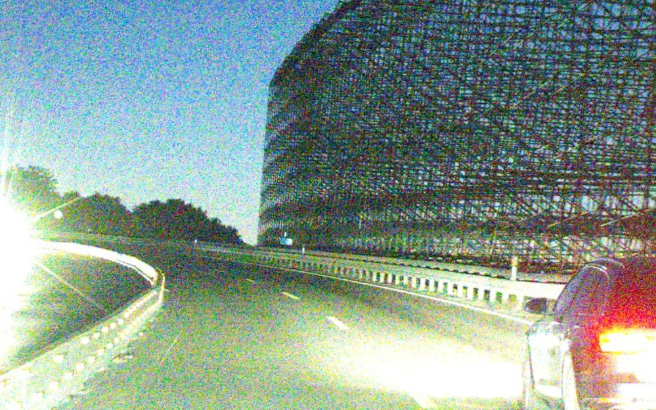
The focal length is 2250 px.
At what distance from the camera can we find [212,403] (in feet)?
69.0

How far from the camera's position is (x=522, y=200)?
248 feet

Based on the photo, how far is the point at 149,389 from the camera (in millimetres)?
22889

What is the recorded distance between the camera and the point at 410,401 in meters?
21.5

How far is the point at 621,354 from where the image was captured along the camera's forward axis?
14656mm

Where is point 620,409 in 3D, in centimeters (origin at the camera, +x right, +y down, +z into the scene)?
(194, 134, 1483)

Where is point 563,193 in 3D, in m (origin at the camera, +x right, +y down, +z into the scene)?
(7.10, -0.35, 67.82)

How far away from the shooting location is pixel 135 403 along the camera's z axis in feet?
68.1

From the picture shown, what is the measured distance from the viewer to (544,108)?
75.8m

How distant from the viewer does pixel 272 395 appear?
22.1 metres

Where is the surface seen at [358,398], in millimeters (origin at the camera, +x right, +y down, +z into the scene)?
(295, 1877, 21943)

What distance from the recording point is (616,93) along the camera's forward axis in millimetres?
71006
